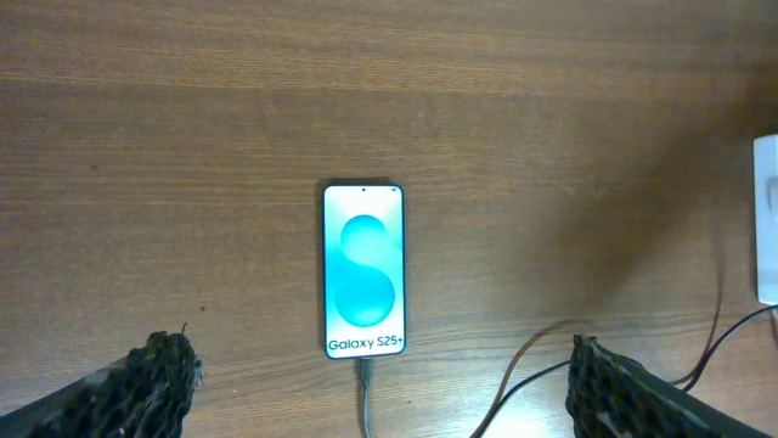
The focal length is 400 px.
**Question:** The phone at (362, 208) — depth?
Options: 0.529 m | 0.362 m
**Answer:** 0.362 m

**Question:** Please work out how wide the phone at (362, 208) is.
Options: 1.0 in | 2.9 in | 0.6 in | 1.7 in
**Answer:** 2.9 in

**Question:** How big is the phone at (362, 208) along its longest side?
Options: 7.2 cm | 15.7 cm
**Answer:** 15.7 cm

